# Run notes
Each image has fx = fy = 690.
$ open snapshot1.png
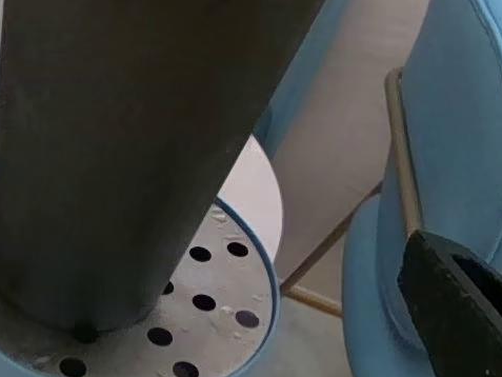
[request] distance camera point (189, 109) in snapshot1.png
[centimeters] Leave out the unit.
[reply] 15.6
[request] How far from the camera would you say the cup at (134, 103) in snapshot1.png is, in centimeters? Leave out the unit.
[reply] 15.0
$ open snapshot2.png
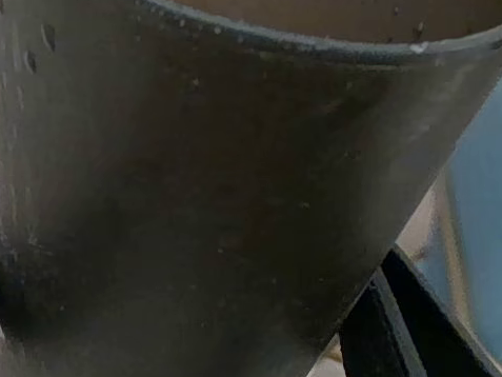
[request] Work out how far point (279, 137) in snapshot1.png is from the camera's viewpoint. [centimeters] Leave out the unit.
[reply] 132.1
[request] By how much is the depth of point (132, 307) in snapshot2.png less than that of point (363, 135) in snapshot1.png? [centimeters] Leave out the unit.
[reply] 122.3
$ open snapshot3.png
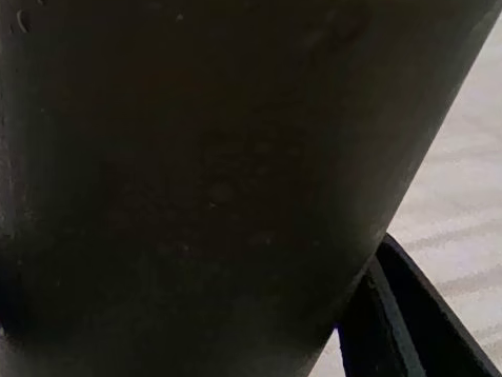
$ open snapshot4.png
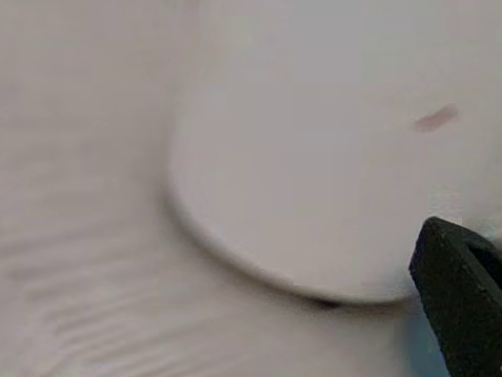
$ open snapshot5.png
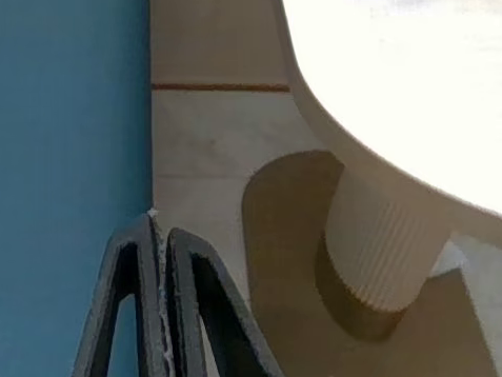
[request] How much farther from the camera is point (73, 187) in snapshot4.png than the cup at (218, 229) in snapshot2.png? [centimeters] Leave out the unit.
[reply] 38.0
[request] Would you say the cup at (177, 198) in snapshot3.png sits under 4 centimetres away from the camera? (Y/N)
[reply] N.
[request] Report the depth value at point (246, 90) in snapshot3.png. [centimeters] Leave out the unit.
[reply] 7.1
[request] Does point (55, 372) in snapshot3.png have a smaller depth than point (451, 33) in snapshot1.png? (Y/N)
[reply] Y.
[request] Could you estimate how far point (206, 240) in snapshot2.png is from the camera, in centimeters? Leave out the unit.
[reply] 8.8
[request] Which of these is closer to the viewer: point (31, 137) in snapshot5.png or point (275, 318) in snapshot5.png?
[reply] point (31, 137) in snapshot5.png
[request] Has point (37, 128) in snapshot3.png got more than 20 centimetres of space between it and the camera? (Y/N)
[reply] N.
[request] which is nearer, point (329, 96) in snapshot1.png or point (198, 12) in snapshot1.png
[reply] point (198, 12) in snapshot1.png
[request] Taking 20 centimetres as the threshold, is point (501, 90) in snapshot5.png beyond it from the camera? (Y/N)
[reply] Y.
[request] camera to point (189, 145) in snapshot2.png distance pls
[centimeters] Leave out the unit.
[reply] 7.8
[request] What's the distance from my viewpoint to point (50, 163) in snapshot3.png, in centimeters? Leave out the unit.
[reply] 8.2
